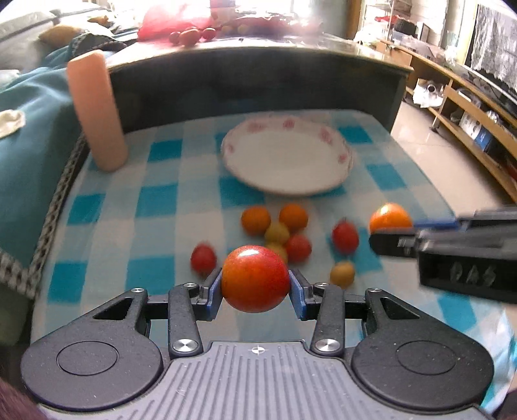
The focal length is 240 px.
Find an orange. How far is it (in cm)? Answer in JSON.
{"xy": [255, 219], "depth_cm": 25.7}
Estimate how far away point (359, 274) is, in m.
0.240
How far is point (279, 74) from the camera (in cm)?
36.9
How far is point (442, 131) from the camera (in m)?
1.104
